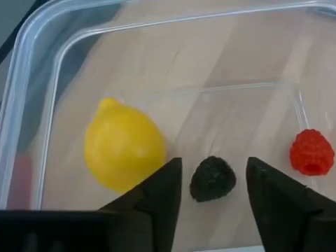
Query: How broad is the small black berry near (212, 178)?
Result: 28 mm
